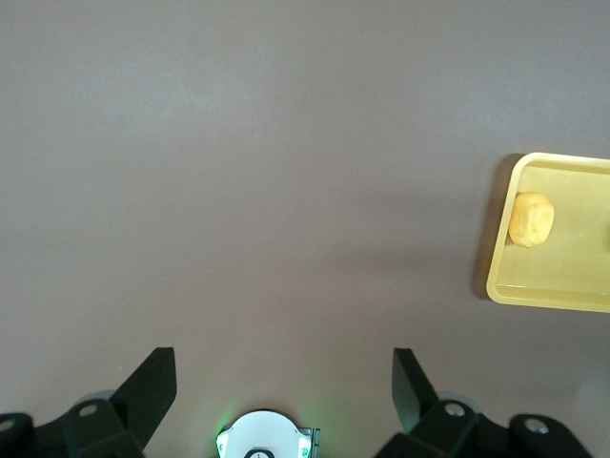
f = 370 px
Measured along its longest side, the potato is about 9 centimetres.
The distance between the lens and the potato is 59 centimetres.
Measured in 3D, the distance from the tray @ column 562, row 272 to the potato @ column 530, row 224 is 15 centimetres.
